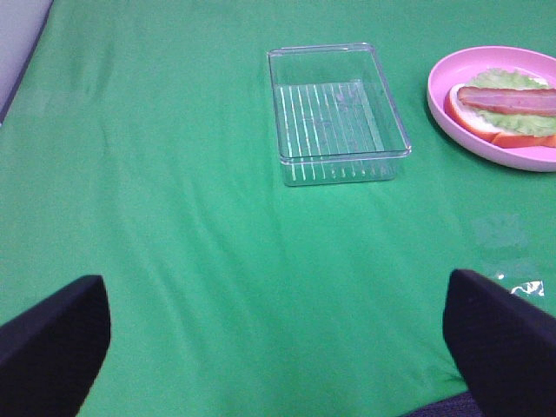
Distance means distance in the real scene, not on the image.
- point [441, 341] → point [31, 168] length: 45.3 cm
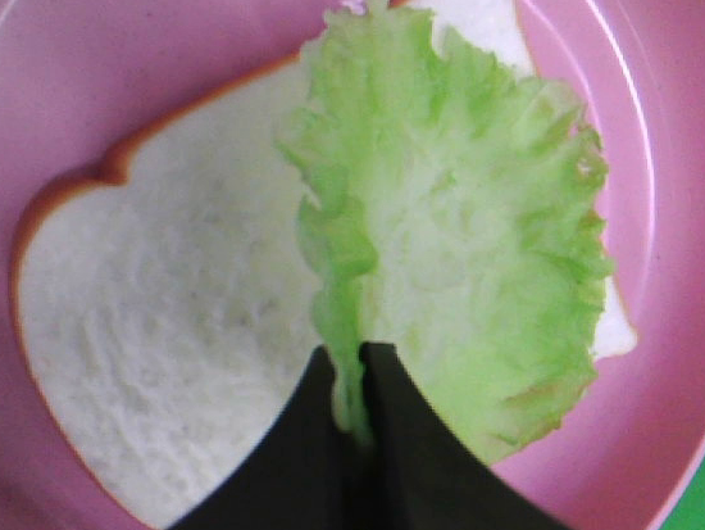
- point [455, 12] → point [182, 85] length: 6.3 cm
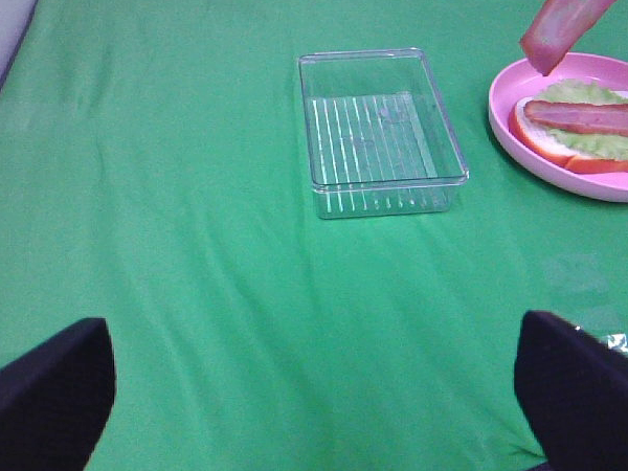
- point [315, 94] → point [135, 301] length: 29.8 cm
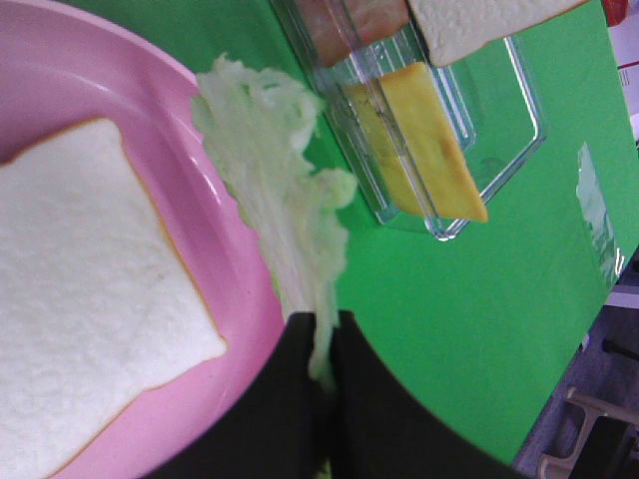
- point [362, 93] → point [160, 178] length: 10.6 cm
